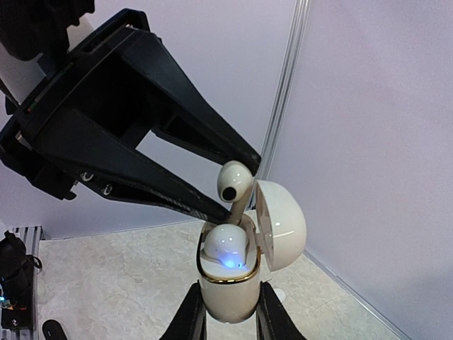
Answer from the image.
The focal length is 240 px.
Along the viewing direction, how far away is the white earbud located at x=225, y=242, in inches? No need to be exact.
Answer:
3 in
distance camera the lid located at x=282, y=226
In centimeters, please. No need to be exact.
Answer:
8 cm
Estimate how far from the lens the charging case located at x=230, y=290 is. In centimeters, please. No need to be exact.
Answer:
7 cm
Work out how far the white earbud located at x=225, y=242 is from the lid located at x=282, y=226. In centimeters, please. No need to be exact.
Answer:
2 cm
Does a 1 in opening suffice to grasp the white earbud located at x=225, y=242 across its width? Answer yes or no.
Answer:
yes
